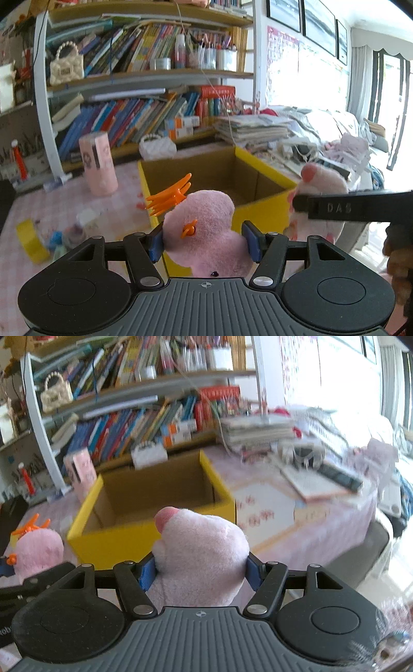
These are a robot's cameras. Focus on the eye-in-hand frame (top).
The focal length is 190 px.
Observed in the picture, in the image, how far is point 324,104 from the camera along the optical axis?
2.023 m

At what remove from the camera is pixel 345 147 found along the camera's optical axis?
3.640ft

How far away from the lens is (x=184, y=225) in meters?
0.116

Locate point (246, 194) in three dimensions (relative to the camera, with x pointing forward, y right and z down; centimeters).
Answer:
(46.4, 9.6, 3.9)

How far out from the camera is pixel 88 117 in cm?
60.5

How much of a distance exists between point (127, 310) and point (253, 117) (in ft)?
2.772

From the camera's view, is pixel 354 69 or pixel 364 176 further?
pixel 354 69

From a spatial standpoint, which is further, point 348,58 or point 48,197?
point 348,58

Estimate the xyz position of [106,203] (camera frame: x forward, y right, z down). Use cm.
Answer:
(45.5, -26.4, 6.4)

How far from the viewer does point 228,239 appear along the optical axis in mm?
114

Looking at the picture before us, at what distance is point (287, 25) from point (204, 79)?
3.539ft

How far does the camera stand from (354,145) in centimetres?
105.6

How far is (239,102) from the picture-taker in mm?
966

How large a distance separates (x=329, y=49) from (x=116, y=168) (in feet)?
8.896

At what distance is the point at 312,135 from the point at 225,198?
5.294 ft

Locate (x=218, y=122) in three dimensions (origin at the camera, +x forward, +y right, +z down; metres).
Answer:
(0.854, 0.048, -0.258)

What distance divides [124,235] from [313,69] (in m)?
2.268

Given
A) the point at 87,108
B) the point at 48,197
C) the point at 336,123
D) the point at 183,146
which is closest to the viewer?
the point at 48,197

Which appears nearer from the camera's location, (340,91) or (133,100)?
(133,100)

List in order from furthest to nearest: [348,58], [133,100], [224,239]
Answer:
[348,58]
[133,100]
[224,239]

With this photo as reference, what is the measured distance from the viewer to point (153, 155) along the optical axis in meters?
0.657

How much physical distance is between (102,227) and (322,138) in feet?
6.085

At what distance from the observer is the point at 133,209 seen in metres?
0.437
